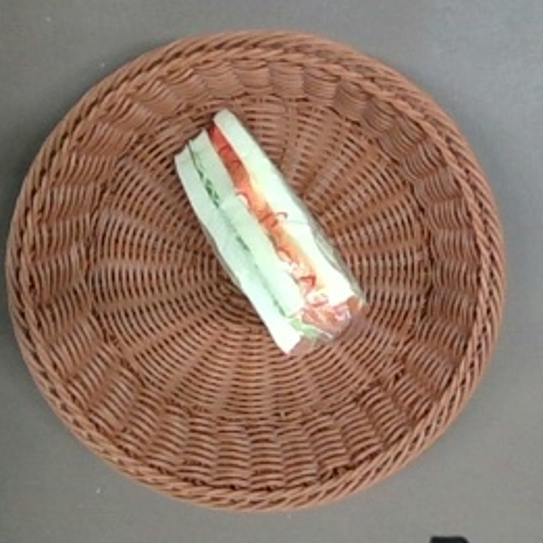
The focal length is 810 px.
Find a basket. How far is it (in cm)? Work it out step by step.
Location: (142, 406)
Opposite edges: (7, 271), (504, 271)
Apparent size = 504 - 7 = 497 px
Real size ≈ 29.1 cm
Distance from the camera = focal length · real size / apparent size = 810 · 29.1 / 497 = 47.4 cm
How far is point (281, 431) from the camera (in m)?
0.534
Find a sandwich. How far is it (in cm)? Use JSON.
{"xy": [269, 236], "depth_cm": 42.4}
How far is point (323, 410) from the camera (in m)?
0.531
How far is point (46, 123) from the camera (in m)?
0.506
